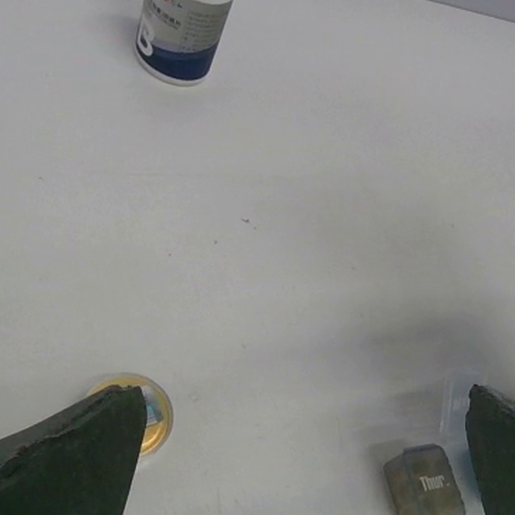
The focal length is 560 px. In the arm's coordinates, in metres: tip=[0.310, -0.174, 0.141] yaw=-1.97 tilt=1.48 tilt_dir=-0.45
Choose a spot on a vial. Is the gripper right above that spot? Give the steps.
Vial: at (182, 17)
Where the gripper would land: (186, 513)
Error right in the image ≈ -0.052 m
Error up in the image ≈ 0.267 m
Image right, in the arm's axes = (cos(yaw), sin(yaw)) = (cos(-1.97), sin(-1.97)) = (-0.389, -0.921)
Image up, in the arm's axes = (-sin(yaw), cos(yaw)) = (0.921, -0.389)
Move = error right × image right + error up × image up = -0.052 × (-0.389, -0.921) + 0.267 × (0.921, -0.389) = (0.266, -0.056) m
Target = tip + move = (0.310, -0.174) + (0.266, -0.056) = (0.576, -0.230) m
Distance to move = √(0.266² + (-0.056)²) = 0.272 m
Lined up (within 0.02 m)? 0.272 ≥ 0.02, so no
